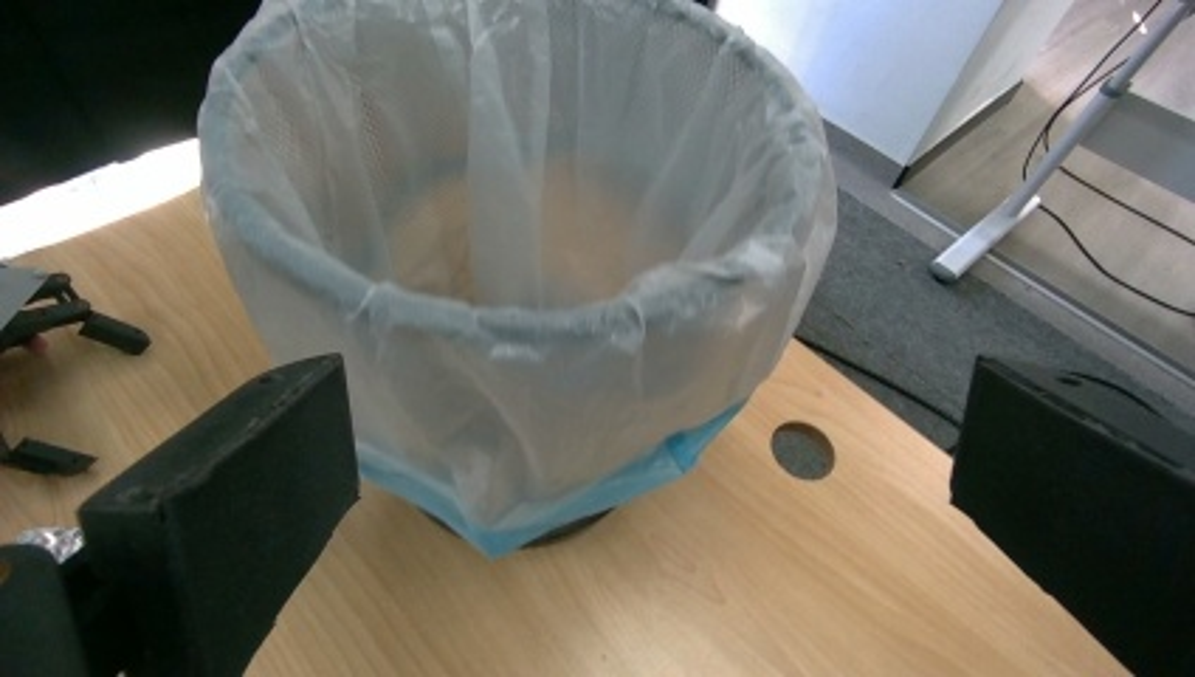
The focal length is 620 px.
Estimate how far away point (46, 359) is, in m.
0.453
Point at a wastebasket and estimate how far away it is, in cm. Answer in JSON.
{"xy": [519, 181], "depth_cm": 35.6}
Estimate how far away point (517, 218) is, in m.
0.373
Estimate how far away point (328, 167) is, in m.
0.298
